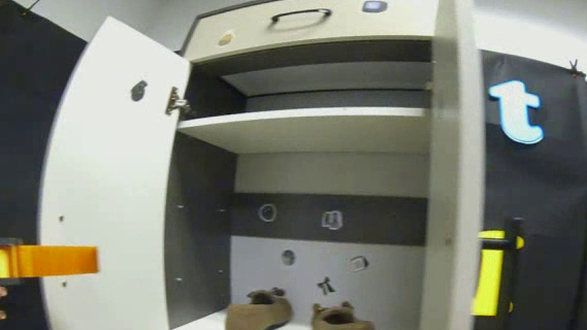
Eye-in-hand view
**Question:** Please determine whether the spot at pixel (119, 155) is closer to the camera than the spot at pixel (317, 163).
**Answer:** yes

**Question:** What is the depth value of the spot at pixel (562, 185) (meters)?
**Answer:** 0.783 m

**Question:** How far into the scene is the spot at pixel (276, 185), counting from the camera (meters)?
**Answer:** 0.827 m

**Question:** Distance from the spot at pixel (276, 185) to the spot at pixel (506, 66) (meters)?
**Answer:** 0.911 m

